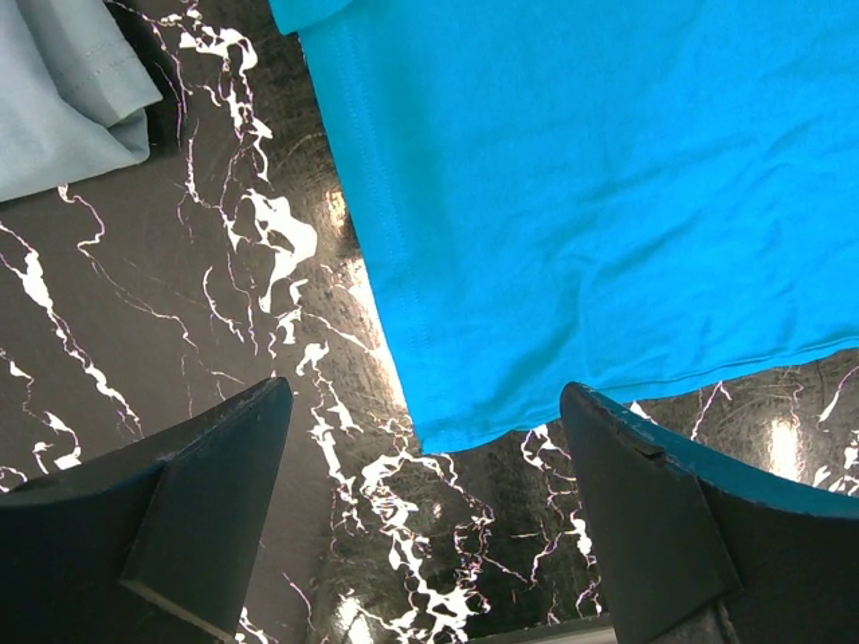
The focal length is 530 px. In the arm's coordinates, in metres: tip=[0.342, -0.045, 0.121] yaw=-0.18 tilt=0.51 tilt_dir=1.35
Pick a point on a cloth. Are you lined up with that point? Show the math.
Cloth: pixel (78, 87)
Going straight down, the gripper lands at: (422, 287)
Gap right in the image ≈ -0.128 m
Gap up in the image ≈ 0.084 m
Image right, in the arm's axes = (cos(yaw), sin(yaw)) = (cos(-0.18), sin(-0.18)) = (0.984, -0.179)
Image up, in the arm's axes = (-sin(yaw), cos(yaw)) = (0.179, 0.984)
Move = gap right × image right + gap up × image up = -0.128 × (0.984, -0.179) + 0.084 × (0.179, 0.984) = (-0.111, 0.106) m
New position = tip + move = (0.342, -0.045) + (-0.111, 0.106) = (0.231, 0.061) m
Length of the move = √((-0.111)² + 0.106²) = 0.153 m
Lined up (within 0.02 m)? 0.153 ≥ 0.02, so no
